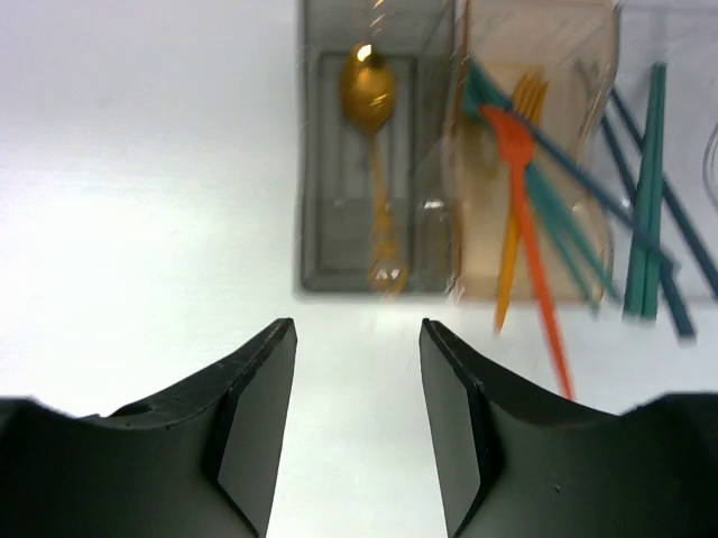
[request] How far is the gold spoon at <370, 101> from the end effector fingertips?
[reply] 6.5 inches
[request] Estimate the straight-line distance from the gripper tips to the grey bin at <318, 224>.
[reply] 5.6 inches
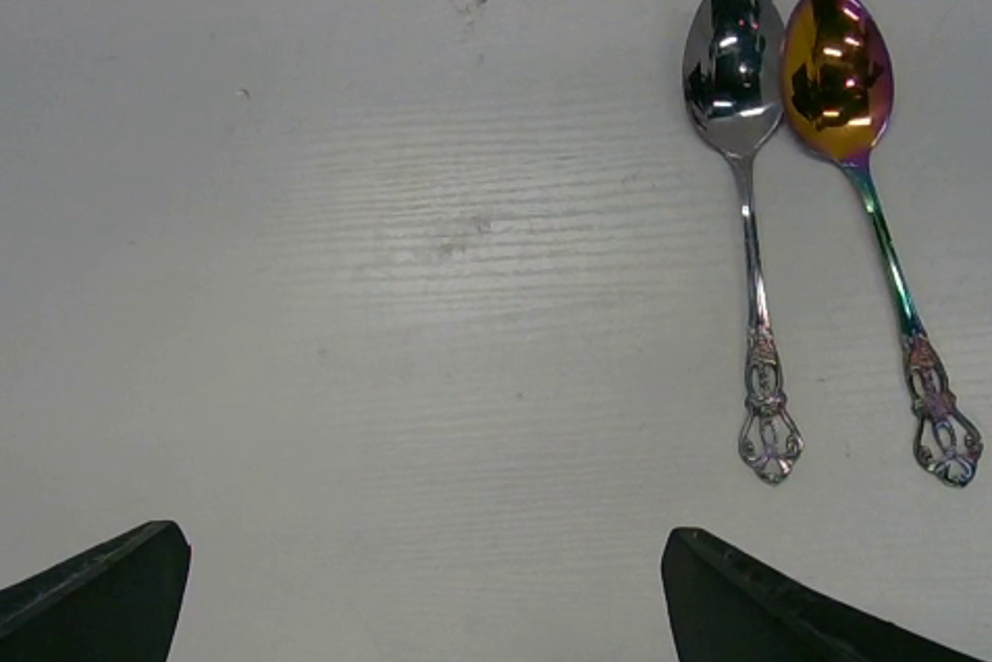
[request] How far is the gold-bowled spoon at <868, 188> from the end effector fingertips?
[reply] 8.3 inches
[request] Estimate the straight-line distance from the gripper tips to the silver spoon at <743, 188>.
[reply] 7.6 inches
